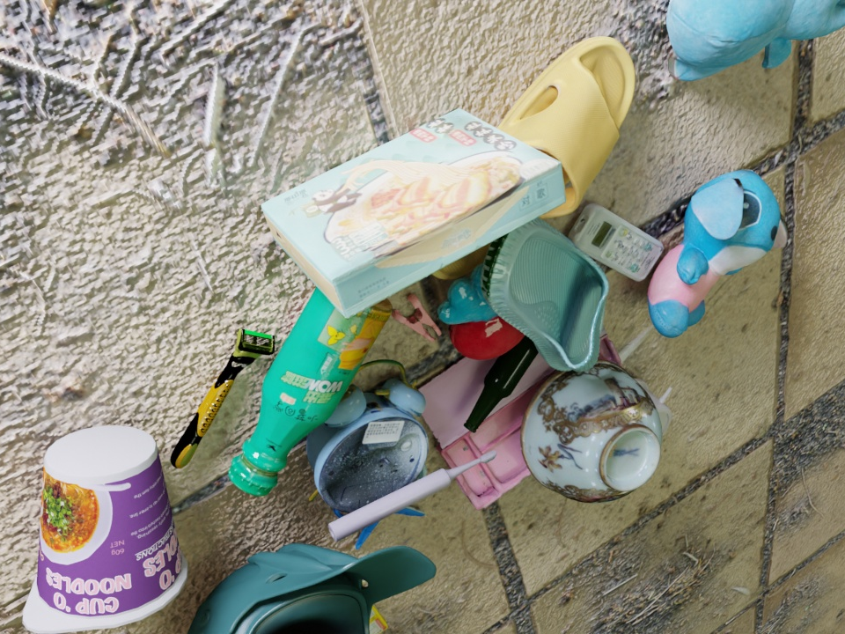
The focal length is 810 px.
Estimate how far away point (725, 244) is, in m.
0.84
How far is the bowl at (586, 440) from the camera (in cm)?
86.2
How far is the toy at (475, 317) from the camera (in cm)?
77.1
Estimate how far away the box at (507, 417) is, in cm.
88.8
